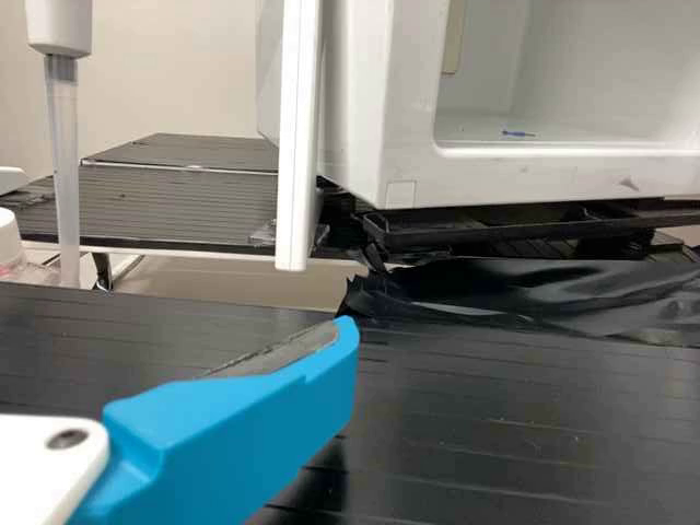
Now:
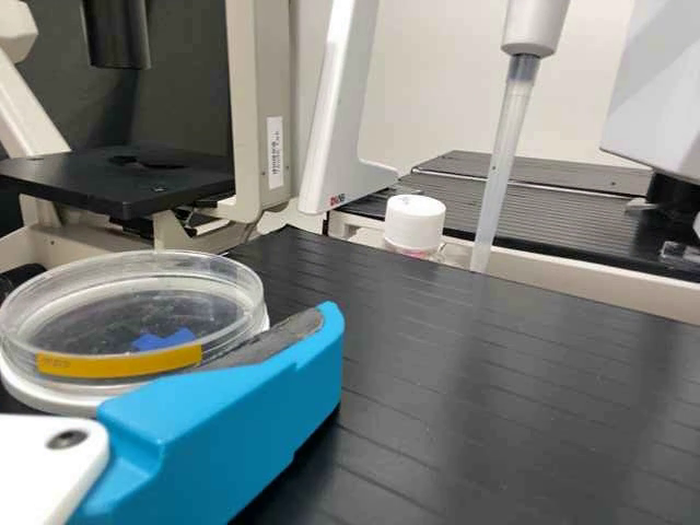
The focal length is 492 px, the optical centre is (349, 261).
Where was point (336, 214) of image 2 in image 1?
out of view
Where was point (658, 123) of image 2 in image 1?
[270, 111]
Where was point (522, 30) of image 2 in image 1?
[41, 30]
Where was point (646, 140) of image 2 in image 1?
[268, 127]
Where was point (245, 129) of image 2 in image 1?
out of view
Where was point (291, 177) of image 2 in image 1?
out of view
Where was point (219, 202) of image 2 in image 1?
out of view
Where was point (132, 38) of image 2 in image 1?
out of view
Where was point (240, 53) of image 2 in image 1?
out of view
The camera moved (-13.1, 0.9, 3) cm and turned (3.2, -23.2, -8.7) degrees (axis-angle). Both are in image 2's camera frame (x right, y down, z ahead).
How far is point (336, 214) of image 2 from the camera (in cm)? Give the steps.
Same point in image 1: out of view, so can't triangulate
Depth ~ 41.8 cm
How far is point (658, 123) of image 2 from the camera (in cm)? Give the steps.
Same point in image 1: (270, 111)
Lens distortion: small
Corrected for the turn = (270, 111) rotated by (-3.2, 23.2, 8.7) degrees = (494, 142)
Disparity in x = 494 - 658 = -164 px
Pixels from centre = 494 - 349 = 145 px
Depth = (focal length * move right - pixels from centre * move ahead) / disparity = (492 * (-13.1) - 145 * 3) / (-164) = (-6445.2 - 435) / (-164) = -6880.2 / (-164) = 42.0 cm
